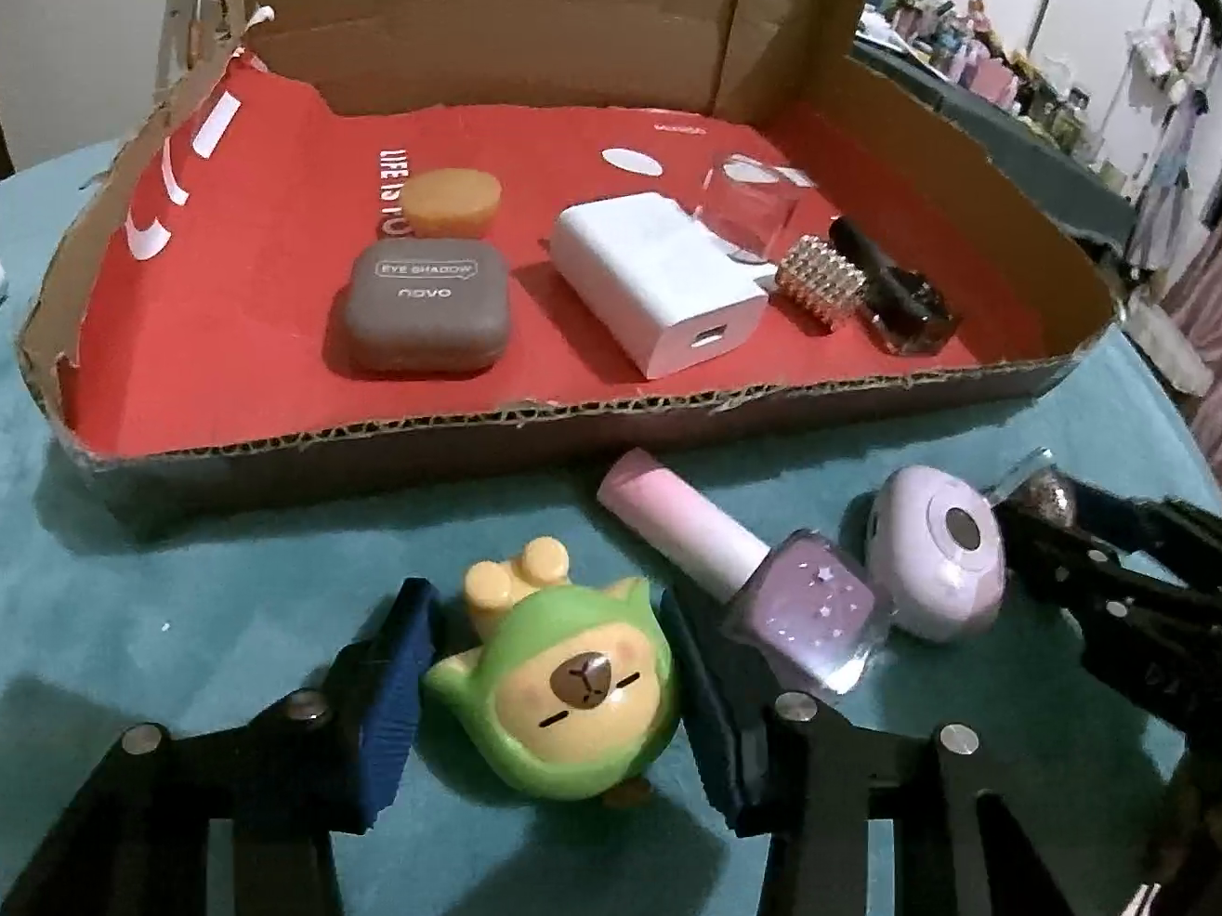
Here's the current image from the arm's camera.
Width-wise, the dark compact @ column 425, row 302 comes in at 1.8 inches.
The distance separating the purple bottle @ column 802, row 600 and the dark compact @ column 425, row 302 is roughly 4.7 inches.
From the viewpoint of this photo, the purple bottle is 4.4 inches away.
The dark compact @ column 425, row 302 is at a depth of 5.9 inches.
